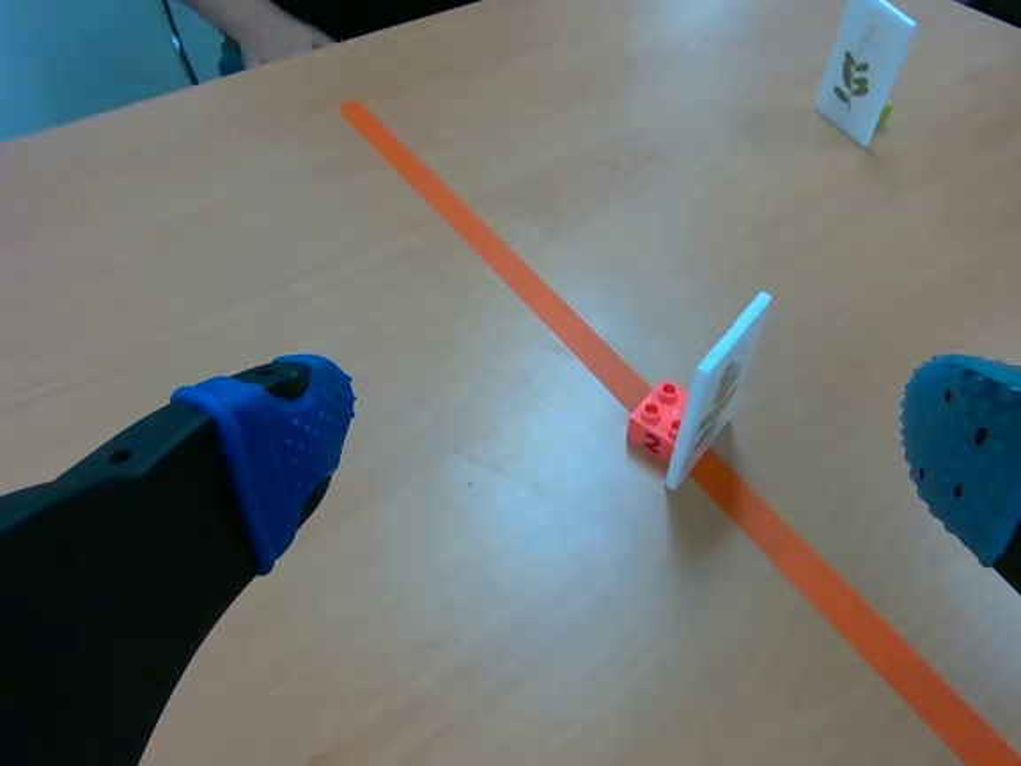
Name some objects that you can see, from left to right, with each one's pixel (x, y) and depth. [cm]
red toy block: [654, 424]; 35.4 cm
white tile: [713, 398]; 30.9 cm

